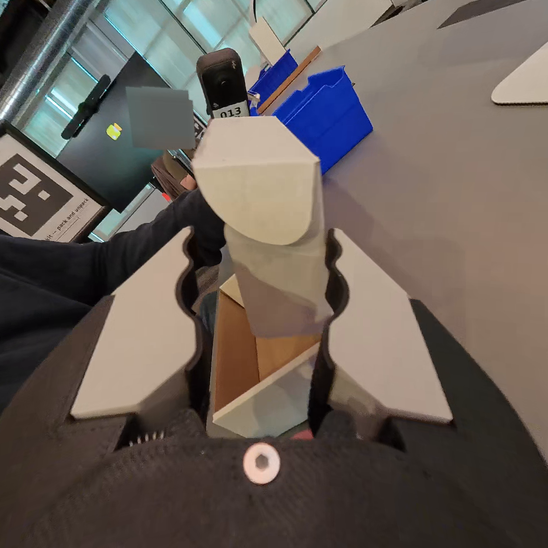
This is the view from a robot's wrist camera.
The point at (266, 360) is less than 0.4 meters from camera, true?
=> yes
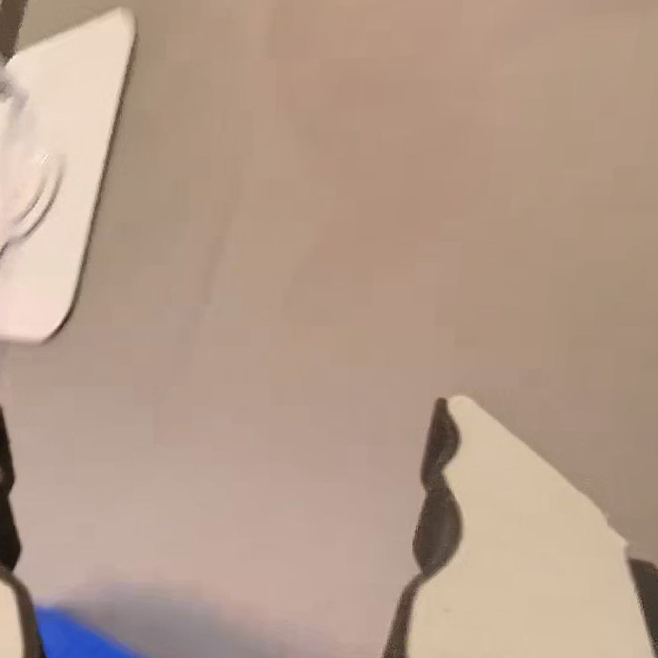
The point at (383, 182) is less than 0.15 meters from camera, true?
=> no
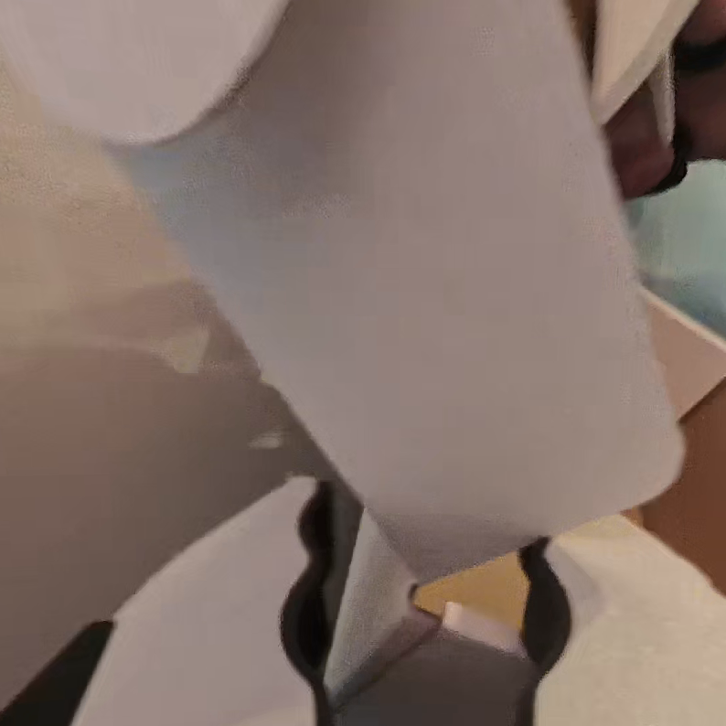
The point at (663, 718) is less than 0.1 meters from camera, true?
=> yes
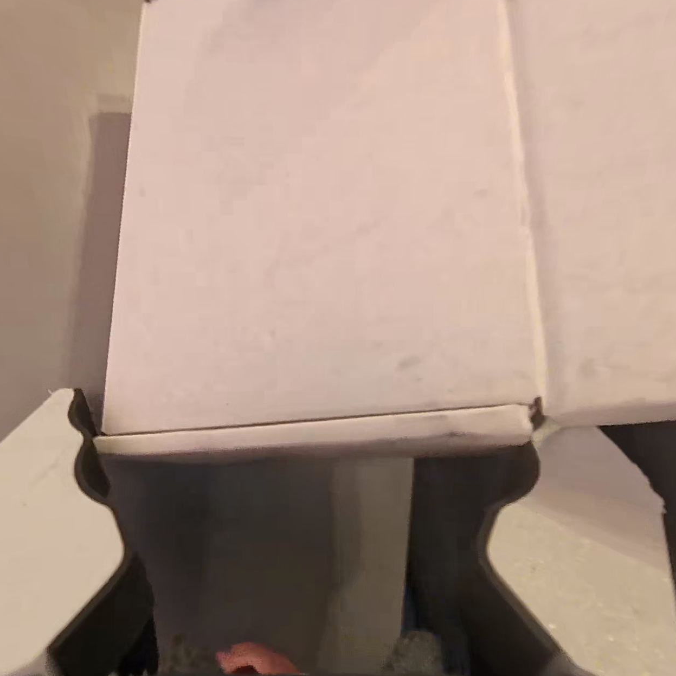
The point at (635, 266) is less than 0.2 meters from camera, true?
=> yes
